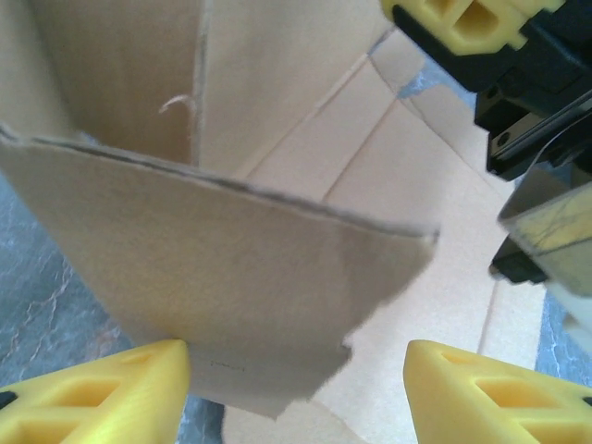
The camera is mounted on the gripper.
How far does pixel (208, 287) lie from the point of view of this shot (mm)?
73 millimetres.
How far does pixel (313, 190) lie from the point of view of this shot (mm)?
263 millimetres.
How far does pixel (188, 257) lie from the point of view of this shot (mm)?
67 millimetres.
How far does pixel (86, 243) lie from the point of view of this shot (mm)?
69 millimetres.
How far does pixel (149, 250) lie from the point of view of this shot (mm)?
67 millimetres.
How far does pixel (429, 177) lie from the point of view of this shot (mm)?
321 millimetres.
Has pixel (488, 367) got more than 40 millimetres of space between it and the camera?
Yes.
